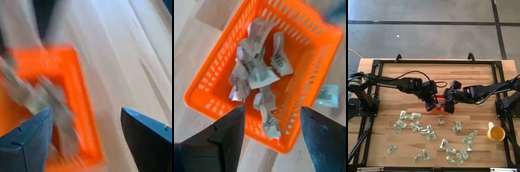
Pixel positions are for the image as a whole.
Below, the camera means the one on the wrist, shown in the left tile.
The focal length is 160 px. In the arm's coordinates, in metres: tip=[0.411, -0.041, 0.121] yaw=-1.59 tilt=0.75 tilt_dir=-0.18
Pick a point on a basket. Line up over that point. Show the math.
Basket: pixel (79, 90)
Where the gripper would land: (69, 130)
Gap right in the image ≈ 0.009 m
Gap up in the image ≈ 0.048 m
Image right, in the arm's axes = (cos(yaw), sin(yaw)) = (cos(-1.59), sin(-1.59)) = (-0.019, -1.000)
Image up, in the arm's axes = (-sin(yaw), cos(yaw)) = (1.000, -0.019)
Move = gap right × image right + gap up × image up = 0.009 × (-0.019, -1.000) + 0.048 × (1.000, -0.019) = (0.048, -0.010) m
Goal = tip + move = (0.411, -0.041) + (0.048, -0.010) = (0.459, -0.051) m
Distance to move = √(0.048² + (-0.010)²) = 0.049 m
Lined up before the move (within 0.02 m)? 0.049 ≥ 0.02, so no
